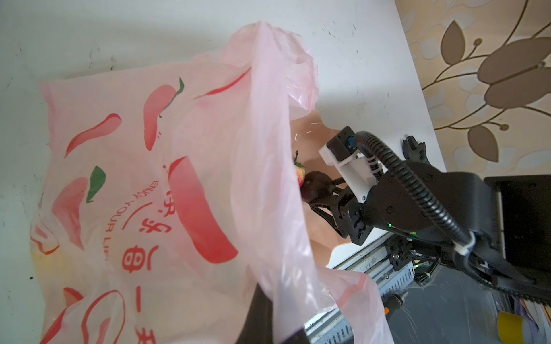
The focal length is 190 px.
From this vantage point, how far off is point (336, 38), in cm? 49.1 centimeters
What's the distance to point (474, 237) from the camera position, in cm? 14.9 centimeters
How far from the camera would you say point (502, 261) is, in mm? 150 millimeters
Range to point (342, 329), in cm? 38.1 centimeters
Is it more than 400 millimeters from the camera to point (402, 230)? no
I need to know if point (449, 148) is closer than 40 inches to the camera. yes
